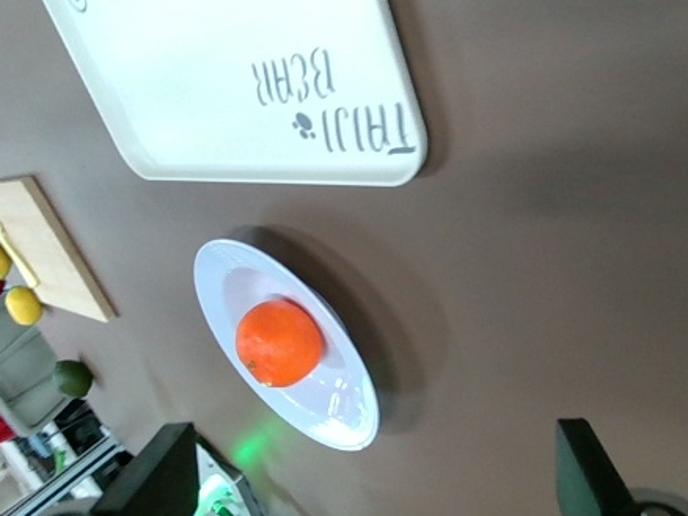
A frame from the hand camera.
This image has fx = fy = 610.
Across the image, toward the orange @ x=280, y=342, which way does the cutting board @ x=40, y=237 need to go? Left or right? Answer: right
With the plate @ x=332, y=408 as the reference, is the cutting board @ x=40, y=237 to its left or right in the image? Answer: left
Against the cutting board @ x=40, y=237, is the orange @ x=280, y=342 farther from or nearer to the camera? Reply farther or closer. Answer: closer
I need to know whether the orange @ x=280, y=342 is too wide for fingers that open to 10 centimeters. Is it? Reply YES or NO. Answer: NO
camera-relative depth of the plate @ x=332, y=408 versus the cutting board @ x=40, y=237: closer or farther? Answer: closer
